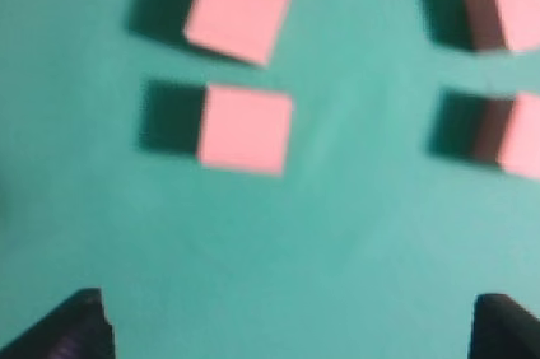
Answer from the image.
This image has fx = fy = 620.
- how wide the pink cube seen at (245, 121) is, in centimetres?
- 3 cm
